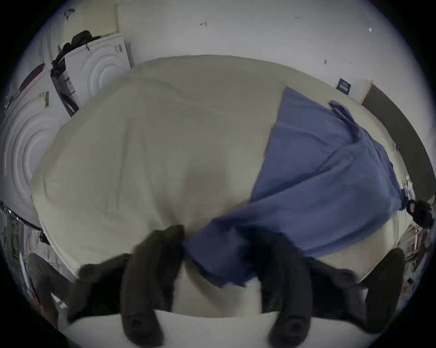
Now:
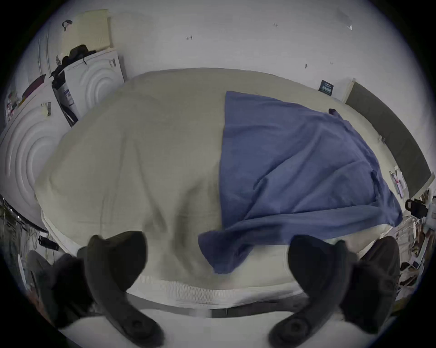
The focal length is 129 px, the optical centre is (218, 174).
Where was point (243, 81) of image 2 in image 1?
[267, 71]
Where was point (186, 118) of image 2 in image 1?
[212, 107]
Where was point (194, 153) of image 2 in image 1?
[231, 159]
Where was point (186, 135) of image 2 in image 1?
[215, 130]
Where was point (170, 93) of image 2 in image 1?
[186, 78]
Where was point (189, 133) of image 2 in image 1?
[220, 128]
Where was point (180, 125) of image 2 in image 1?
[205, 116]
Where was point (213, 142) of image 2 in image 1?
[255, 143]
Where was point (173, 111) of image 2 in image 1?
[192, 97]
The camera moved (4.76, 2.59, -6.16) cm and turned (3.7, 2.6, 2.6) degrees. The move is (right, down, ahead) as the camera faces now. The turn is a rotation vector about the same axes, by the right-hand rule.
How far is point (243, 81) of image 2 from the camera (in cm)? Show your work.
Same point in image 1: (267, 71)
Lens distortion: too large to triangulate
Depth ≈ 48.6 cm
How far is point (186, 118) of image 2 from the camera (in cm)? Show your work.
Same point in image 1: (212, 107)
Lens distortion: too large to triangulate
Depth ≈ 26.9 cm
